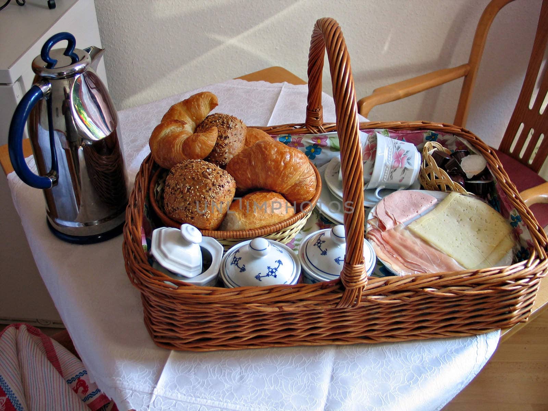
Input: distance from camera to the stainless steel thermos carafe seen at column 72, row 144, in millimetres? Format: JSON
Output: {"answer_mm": 685}
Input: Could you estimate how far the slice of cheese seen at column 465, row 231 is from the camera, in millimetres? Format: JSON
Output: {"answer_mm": 779}
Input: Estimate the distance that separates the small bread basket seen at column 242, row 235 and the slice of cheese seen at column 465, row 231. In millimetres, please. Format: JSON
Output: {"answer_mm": 302}
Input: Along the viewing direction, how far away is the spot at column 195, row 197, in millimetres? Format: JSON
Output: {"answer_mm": 715}
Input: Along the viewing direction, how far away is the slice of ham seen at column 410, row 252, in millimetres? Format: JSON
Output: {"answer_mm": 750}
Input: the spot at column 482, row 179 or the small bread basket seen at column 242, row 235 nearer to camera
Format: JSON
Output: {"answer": "small bread basket seen at column 242, row 235"}
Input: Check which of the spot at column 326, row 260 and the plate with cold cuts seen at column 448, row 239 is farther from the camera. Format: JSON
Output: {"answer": "plate with cold cuts seen at column 448, row 239"}
